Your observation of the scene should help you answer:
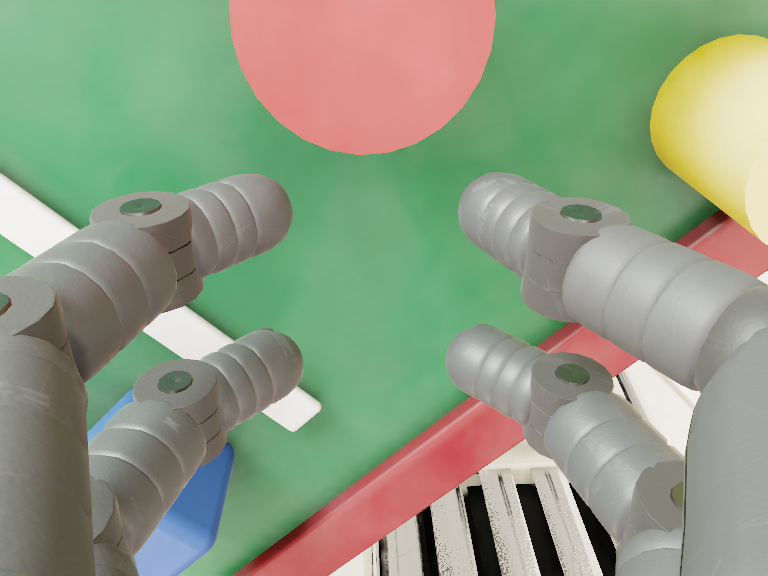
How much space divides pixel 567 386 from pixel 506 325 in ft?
0.281

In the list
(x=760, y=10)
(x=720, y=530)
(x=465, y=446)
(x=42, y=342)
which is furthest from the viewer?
(x=465, y=446)

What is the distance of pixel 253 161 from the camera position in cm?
17.7

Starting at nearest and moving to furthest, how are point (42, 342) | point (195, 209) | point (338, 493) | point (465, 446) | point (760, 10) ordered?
point (42, 342), point (195, 209), point (760, 10), point (465, 446), point (338, 493)

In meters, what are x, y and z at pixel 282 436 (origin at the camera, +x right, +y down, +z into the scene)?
(-0.037, 0.054, 0.229)

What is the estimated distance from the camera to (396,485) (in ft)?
0.762

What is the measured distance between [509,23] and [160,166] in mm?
102

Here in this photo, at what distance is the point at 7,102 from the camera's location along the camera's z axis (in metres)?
0.167

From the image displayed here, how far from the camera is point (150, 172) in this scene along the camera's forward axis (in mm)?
178

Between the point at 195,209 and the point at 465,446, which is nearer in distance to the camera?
the point at 195,209

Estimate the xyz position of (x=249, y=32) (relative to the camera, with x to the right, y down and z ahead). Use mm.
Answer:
(-22, -42, 105)

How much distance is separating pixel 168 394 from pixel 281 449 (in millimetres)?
118

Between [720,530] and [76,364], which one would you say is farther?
[76,364]

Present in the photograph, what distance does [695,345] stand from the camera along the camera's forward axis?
82 millimetres

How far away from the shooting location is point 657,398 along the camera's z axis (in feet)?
4.016

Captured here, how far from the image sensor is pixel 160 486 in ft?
0.355

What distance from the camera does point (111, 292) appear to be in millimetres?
89

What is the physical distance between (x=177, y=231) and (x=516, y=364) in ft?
0.236

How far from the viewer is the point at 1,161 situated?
0.175m

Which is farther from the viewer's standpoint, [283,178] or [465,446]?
[465,446]

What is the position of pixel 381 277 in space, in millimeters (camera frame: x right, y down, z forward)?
(-1, -3, 198)

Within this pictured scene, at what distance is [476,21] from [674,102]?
0.273ft
